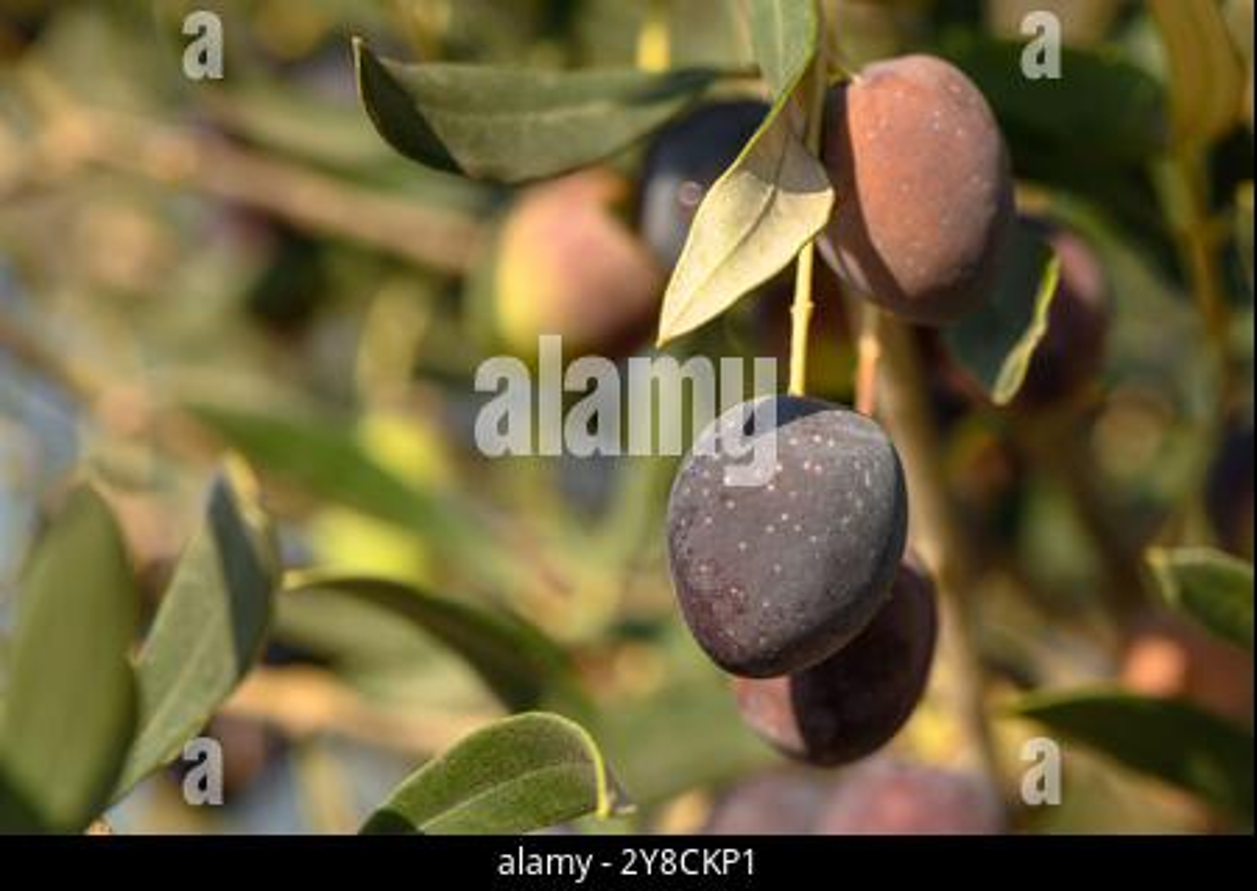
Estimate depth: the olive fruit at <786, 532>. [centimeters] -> 27.9 cm
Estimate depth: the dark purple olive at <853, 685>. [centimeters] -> 30.0 cm
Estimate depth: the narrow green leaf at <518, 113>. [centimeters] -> 31.7 cm
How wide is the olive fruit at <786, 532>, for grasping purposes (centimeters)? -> 1.8 cm
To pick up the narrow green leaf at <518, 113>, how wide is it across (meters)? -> 0.010 m
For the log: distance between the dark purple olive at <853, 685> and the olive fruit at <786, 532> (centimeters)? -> 2.5 cm
